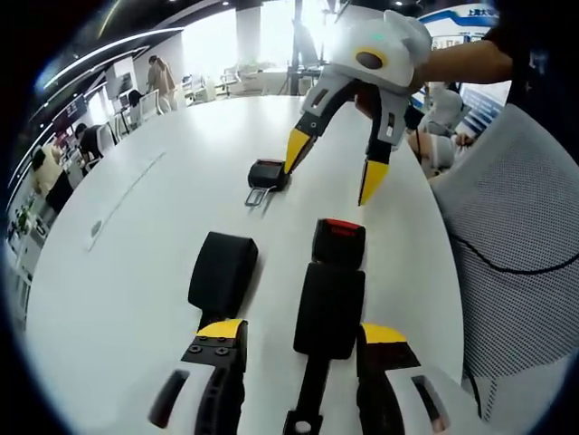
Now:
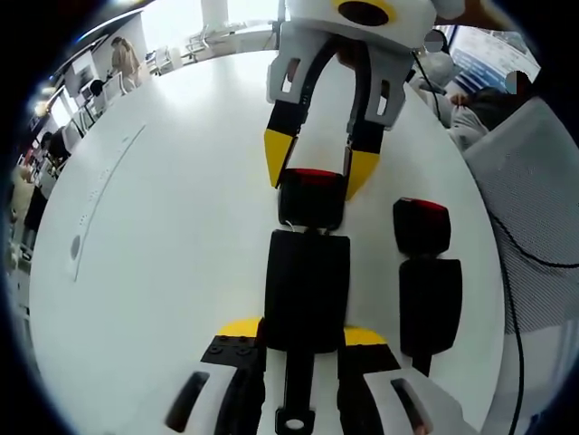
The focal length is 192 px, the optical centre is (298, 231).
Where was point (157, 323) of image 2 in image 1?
[137, 278]
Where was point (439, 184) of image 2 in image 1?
[386, 213]
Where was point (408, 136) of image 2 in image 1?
hidden
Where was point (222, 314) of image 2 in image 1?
[175, 278]
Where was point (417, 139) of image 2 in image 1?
hidden
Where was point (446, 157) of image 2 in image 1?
[408, 190]
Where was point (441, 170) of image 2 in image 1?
[394, 201]
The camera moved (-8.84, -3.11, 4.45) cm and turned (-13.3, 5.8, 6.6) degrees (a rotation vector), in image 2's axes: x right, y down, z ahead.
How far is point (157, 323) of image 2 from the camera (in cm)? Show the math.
In image 1: (137, 278)
Lens distortion: too large to triangulate
Depth by eye ≈ 10.6 cm
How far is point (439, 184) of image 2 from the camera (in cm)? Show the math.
In image 1: (386, 213)
Lens distortion: too large to triangulate
Depth by eye ≈ 18.3 cm
